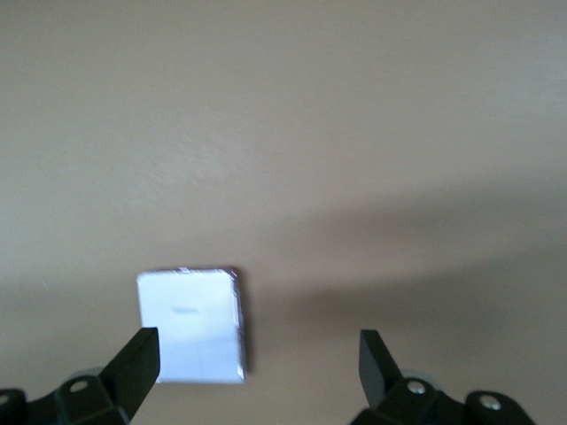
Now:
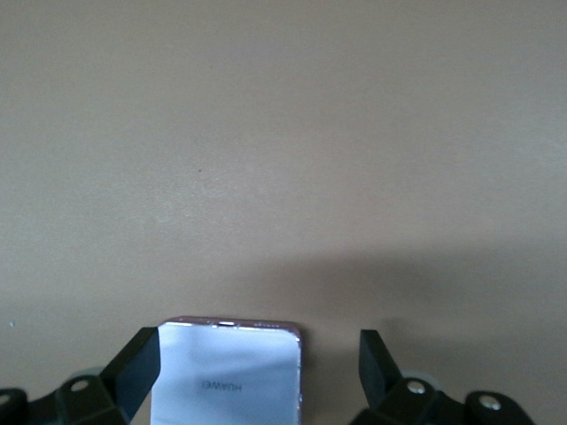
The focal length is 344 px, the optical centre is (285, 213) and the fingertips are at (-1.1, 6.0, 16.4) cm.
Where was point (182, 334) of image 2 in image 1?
[156, 281]
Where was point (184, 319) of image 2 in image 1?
[157, 269]
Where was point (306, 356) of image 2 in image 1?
[244, 291]
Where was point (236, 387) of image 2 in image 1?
[196, 312]
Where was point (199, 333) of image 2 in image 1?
[168, 280]
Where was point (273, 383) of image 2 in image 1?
[218, 312]
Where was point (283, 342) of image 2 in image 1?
[222, 281]
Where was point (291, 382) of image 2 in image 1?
[230, 311]
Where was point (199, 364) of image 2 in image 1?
[169, 299]
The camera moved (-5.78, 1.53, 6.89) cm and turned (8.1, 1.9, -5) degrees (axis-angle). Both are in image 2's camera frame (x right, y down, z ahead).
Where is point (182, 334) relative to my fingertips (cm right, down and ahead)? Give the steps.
Same point in image 1: (156, 281)
Lens distortion: small
Without the rotation = (156, 281) rotated by (-8.1, -1.9, 5) degrees = (130, 322)
Parallax in x = 130 - 182 = -52 px
Pixels from centre = 130 - 285 = -155 px
Depth = (focal length * move right - pixels from centre * move ahead) / parallax = (344 * (-5.78) - (-155) * 6.89) / (-52) = (-1988.32 - (-1067.95)) / (-52) = -920.37 / (-52) = 17.7 cm
Right of the camera = (x - centre x) * depth / focal length = (182 - 285) * 17.7 / 344 = -5.3 cm
Down from the camera = (y - centre y) * depth / focal length = (334 - 213) * 17.7 / 344 = 6.2 cm
Offset = (right, down, depth) - fingertips = (-5.3, 6.2, 17.7) - (-1.1, 6.0, 16.4) = (-4.2, 0.2, 1.3) cm
Between the fingers? maybe
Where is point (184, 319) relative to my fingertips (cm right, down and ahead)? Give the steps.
Same point in image 1: (157, 269)
Lens distortion: small
Without the rotation = (157, 269) rotated by (-8.1, -1.9, 5) degrees = (133, 309)
Parallax in x = 133 - 184 = -51 px
Pixels from centre = 133 - 285 = -152 px
Depth = (focal length * move right - pixels from centre * move ahead) / parallax = (344 * (-5.78) - (-152) * 6.89) / (-51) = (-1988.32 - (-1047.28)) / (-51) = -941.04 / (-51) = 18.5 cm
Right of the camera = (x - centre x) * depth / focal length = (184 - 285) * 18.5 / 344 = -5.4 cm
Down from the camera = (y - centre y) * depth / focal length = (319 - 213) * 18.5 / 344 = 5.7 cm
Offset = (right, down, depth) - fingertips = (-5.4, 5.7, 18.5) - (-1.1, 6.0, 16.4) = (-4.3, -0.3, 2.1) cm
Between the fingers? no
